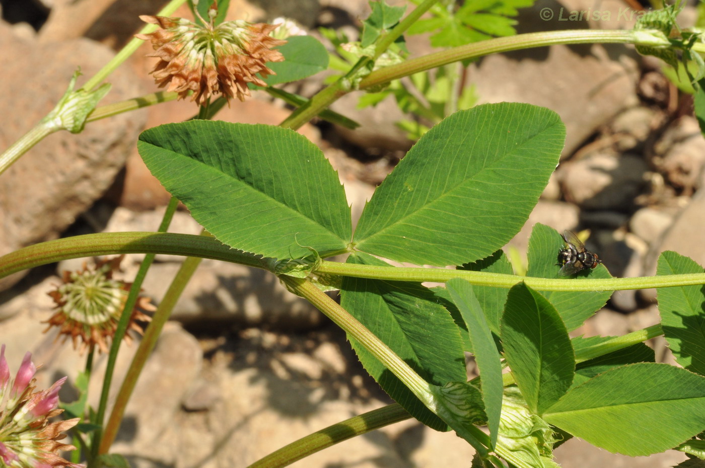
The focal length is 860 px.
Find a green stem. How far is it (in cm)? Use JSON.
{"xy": [509, 47], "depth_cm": 12.5}
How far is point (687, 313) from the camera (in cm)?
11.6
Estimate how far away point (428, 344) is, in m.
0.11
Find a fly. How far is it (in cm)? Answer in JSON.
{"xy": [575, 256], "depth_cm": 12.8}
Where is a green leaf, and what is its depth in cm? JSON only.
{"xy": [252, 186], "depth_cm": 10.9}
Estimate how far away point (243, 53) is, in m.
0.12
